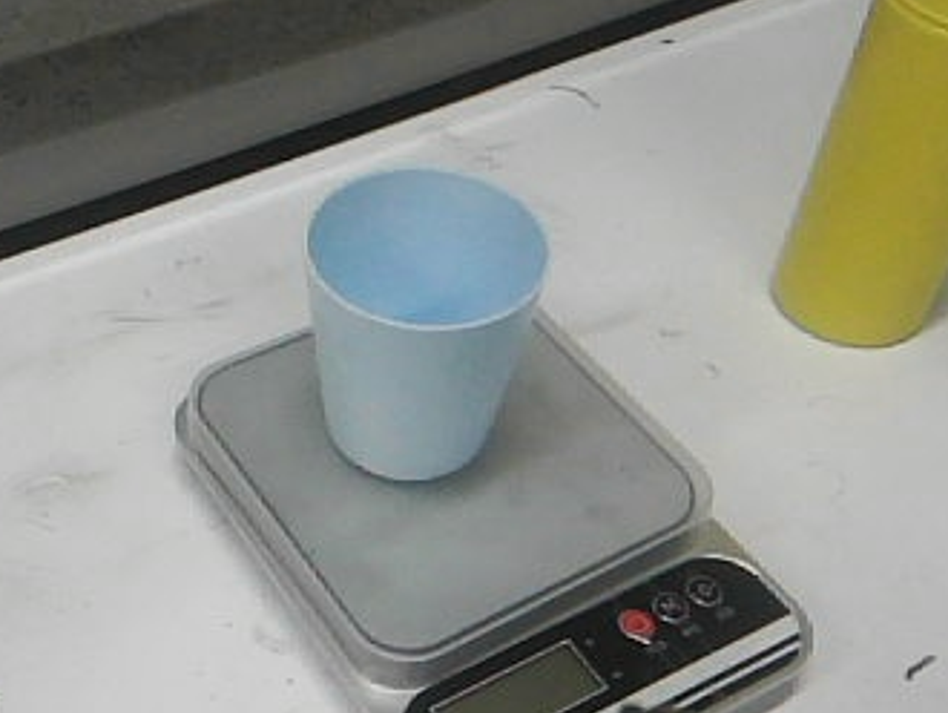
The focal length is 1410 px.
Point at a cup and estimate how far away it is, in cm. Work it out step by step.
Position in the image: (423, 260)
Opposite edges: (428, 171), (428, 478)
Span in pixels = 478 - 171 = 307 px
True span ≈ 9.9 cm
Depth = focal length × true span / span in pixels = 1410 × 9.9 / 307 = 45.5 cm
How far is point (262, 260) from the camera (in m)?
0.602
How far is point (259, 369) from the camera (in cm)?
50.4
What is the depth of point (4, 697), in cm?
45.6
